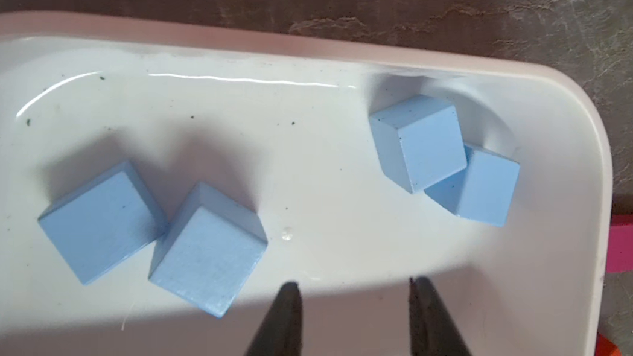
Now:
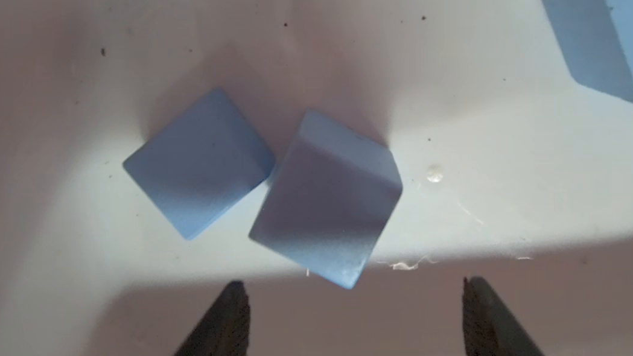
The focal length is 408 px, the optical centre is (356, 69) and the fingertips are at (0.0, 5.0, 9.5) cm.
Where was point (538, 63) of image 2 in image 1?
[362, 160]
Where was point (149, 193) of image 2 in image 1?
[57, 244]
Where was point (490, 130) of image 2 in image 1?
[328, 203]
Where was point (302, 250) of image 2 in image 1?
[189, 288]
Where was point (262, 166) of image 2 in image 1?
[159, 224]
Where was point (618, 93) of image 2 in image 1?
[403, 186]
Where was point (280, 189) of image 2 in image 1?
[178, 242]
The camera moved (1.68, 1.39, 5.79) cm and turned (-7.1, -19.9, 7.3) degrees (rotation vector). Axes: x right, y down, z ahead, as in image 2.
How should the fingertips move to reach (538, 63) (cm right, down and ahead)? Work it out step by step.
In image 1: (362, 160)
Lens distortion: small, but non-square pixels can throw off triangulation
Depth by eye ≈ 12.8 cm
Right of the camera = (x - centre x) * depth / focal length = (538 - 356) * 12.8 / 408 = 5.7 cm
Down from the camera = (y - centre y) * depth / focal length = (63 - 69) * 12.8 / 408 = -0.2 cm
Offset = (right, down, depth) - fingertips = (5.7, -0.2, 12.8) - (0.0, 5.0, 9.5) = (5.7, -5.2, 3.3) cm
Between the fingers? no
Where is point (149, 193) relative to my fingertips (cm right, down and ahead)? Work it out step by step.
In image 1: (57, 244)
Lens distortion: small
With the camera's turn undone = (57, 244) rotated by (7.1, 19.9, -7.3) degrees = (260, 187)
Disparity in x = 260 - 149 = 111 px
Pixels from centre = 260 - 356 = -96 px
Depth = (focal length * move right - pixels from centre * move ahead) / disparity = (408 * 1.68 - (-96) * 5.79) / 111 = (685.44 - (-555.84)) / 111 = 1241.28 / 111 = 11.2 cm
Right of the camera ≈ -5.7 cm
Down from the camera ≈ 3.2 cm
Offset = (right, down, depth) - fingertips = (-5.7, 3.2, 11.2) - (0.0, 5.0, 9.5) = (-5.7, -1.8, 1.7) cm
Between the fingers? no
